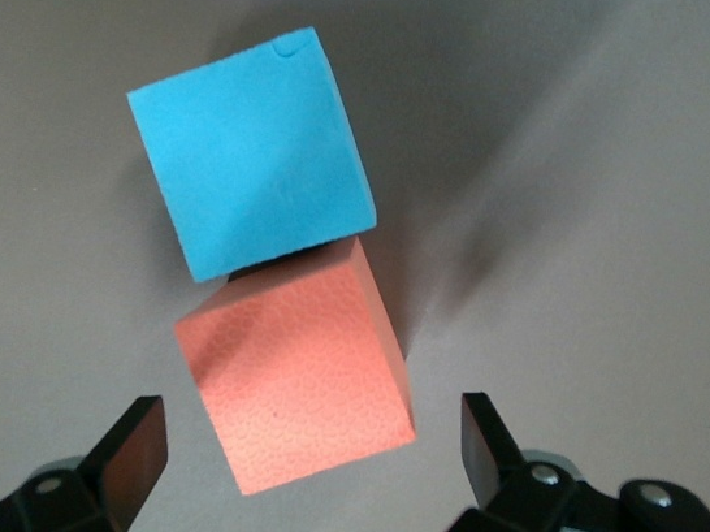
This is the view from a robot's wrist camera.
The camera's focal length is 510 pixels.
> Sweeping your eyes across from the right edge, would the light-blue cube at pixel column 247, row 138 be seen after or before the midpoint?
After.
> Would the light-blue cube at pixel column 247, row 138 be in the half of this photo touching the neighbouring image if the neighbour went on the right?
No.
